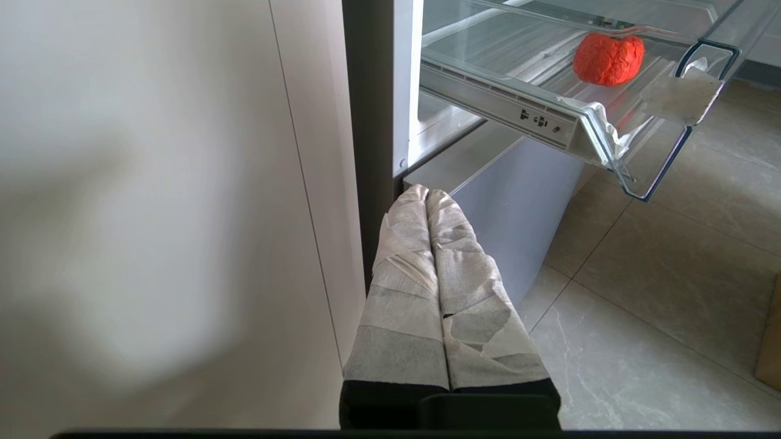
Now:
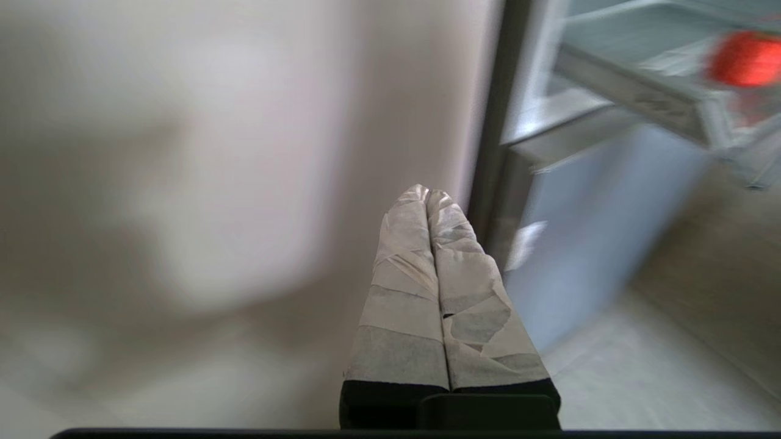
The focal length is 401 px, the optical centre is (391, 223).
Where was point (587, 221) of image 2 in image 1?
[495, 232]
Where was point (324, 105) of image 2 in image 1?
[136, 195]
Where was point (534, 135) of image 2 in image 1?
[423, 162]
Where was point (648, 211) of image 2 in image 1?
[549, 202]
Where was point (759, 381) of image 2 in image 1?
[664, 330]
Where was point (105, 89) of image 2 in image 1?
out of view
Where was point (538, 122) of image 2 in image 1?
[424, 147]
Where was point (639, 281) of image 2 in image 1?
[553, 259]
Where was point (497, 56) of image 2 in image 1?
[362, 87]
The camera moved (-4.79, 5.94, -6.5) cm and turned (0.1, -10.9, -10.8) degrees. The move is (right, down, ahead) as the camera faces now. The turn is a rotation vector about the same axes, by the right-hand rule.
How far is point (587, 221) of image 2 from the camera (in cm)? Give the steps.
In image 1: (495, 232)
Lens distortion: small
With the camera's turn undone = (495, 232) rotated by (-0.1, 10.9, 10.8) degrees = (577, 262)
Disparity in y = 262 − 221 = 41 px
Pixels from centre = 262 − 223 = 39 px
Depth = (focal length × move down − pixels from centre × move ahead) / disparity = (401 × 5.94 − 39 × (-6.5)) / 41 = (2381.94 − (-253.5)) / 41 = 2635.44 / 41 = 64.3 cm
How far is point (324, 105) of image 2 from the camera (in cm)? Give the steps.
In image 1: (136, 195)
Lens distortion: small
With the camera's turn undone = (136, 195) rotated by (-0.1, 10.9, 10.8) degrees = (241, 162)
Disparity in x = 241 − 324 = -83 px
Pixels from centre = 241 − 391 = -150 px
Depth = (focal length × move right − pixels from centre × move ahead) / disparity = (401 × (-4.79) − (-150) × (-6.5)) / (-83) = (-1920.79 − 975) / (-83) = -2895.79 / (-83) = 34.9 cm
